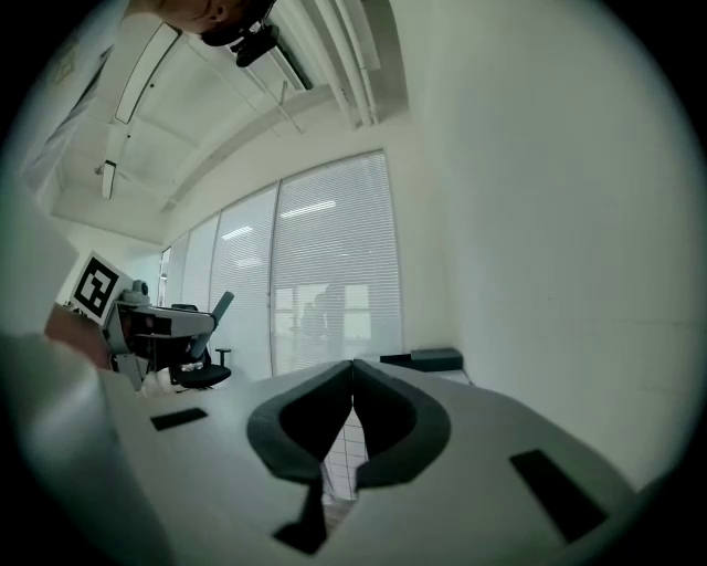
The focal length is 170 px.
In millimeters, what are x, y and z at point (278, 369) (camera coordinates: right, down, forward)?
(-626, 737, 1230)

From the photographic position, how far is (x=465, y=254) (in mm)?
648

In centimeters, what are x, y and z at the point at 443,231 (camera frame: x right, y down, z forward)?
(57.1, -31.8, 96.7)

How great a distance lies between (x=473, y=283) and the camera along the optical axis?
1.926ft

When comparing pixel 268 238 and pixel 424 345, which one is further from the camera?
pixel 268 238

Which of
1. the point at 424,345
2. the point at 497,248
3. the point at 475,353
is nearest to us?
the point at 497,248

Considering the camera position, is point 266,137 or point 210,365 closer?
point 210,365

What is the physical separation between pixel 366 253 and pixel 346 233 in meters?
0.219

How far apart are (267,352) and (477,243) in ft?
5.219

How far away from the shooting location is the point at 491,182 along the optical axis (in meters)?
0.367

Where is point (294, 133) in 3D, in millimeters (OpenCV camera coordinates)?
(-714, -1777, 1545)

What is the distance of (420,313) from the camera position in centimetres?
96.0

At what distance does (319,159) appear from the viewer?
4.405 ft

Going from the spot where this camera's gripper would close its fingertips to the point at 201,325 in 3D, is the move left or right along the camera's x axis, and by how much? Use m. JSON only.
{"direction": "left", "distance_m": 0.178}

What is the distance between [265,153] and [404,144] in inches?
66.89

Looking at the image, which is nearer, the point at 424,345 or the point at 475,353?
the point at 475,353

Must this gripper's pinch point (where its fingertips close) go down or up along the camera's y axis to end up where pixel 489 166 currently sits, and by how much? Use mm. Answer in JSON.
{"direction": "up", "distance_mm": 390}

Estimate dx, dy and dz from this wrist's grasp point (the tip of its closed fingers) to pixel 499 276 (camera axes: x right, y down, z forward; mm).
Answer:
(440, -67, 296)

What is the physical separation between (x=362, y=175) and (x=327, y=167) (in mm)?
372

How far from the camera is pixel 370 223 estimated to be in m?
1.136

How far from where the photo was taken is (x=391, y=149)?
1.138m

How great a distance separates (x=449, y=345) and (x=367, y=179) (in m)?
1.304

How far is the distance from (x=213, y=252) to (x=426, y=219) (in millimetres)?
2352

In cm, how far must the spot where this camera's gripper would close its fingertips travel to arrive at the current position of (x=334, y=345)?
108.8

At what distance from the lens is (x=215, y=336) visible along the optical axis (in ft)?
5.079

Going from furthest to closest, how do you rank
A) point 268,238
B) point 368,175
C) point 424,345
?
point 268,238 > point 368,175 > point 424,345

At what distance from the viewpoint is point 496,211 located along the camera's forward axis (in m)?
0.378
